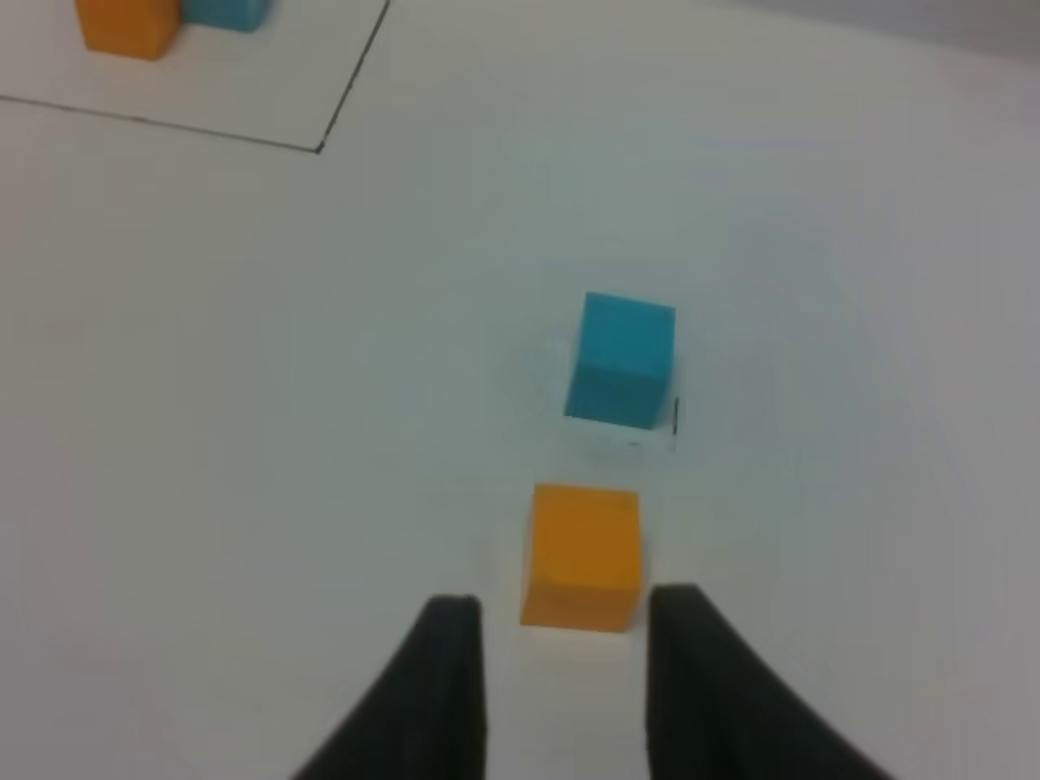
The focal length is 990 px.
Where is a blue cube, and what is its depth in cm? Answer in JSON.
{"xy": [621, 363], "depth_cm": 41.0}
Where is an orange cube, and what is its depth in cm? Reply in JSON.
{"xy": [584, 558], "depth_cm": 35.0}
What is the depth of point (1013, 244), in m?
0.553
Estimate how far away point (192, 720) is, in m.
0.338
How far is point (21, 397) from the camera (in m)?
0.412
